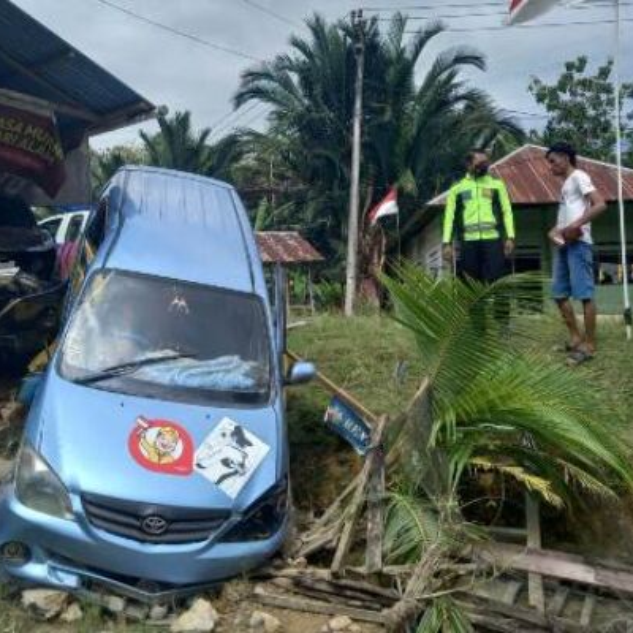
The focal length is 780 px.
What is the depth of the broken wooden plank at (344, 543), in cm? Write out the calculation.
Opposite edges: (351, 514), (335, 572)
Actual span: about 37.3 cm
Span in pixels = sqrt((351 - 335)^2 + (572 - 514)^2) = 60 px
Distance from the camera = focal length * actual span / span in pixels = 780 * 37.3 / 60 = 484.9 cm
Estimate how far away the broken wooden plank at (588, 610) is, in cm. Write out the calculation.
Opposite edges: (591, 594), (583, 626)
Actual span: about 19.3 cm
Span in pixels = sqrt((591 - 583)^2 + (626 - 594)^2) = 33 px
Distance from the camera = focal length * actual span / span in pixels = 780 * 19.3 / 33 = 456.2 cm
